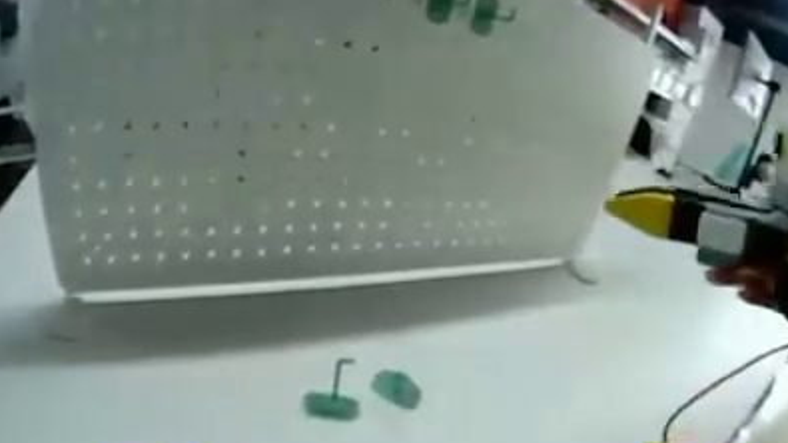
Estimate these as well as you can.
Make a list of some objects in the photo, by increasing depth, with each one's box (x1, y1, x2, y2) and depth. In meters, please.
1. green plastic hook: [303, 357, 359, 421], 0.326 m
2. green plastic hook: [371, 369, 423, 409], 0.357 m

